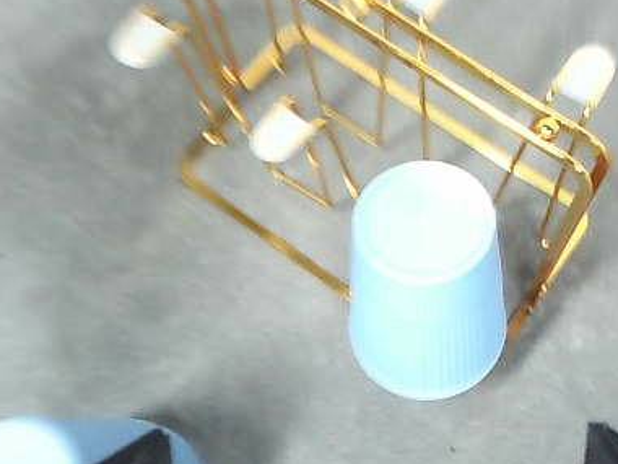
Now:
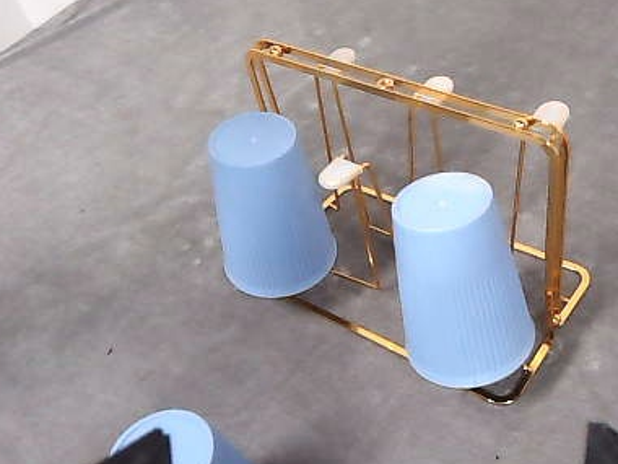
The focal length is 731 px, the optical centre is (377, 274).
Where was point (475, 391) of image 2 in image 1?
hidden
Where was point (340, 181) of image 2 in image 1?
[286, 149]
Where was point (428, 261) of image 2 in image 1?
[396, 305]
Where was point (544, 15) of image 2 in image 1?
out of view
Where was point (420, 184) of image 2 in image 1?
[394, 188]
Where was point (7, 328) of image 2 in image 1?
out of view
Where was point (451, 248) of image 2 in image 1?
[428, 299]
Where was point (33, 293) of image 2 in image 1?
out of view
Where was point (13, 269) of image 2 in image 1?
out of view
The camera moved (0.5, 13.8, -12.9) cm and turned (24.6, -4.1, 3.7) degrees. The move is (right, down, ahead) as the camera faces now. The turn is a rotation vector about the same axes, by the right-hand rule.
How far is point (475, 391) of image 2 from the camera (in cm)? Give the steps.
Match in image 1: hidden, so can't triangulate
Depth ≈ 48.1 cm
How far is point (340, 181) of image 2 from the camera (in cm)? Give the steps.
Match in image 1: (286, 149)
Lens distortion: small
Corrected for the turn = (286, 149) rotated by (-24.6, 4.1, -3.7) degrees = (341, 473)
Disparity in y = 473 - 181 = 292 px
Pixels from centre = 473 - 274 = 199 px
Depth = (focal length × move down - pixels from centre × move ahead) / disparity = (731 × 13.8 - 199 × (-12.9)) / 292 = (10087.8 - (-2567.1)) / 292 = 12654.9 / 292 = 43.3 cm
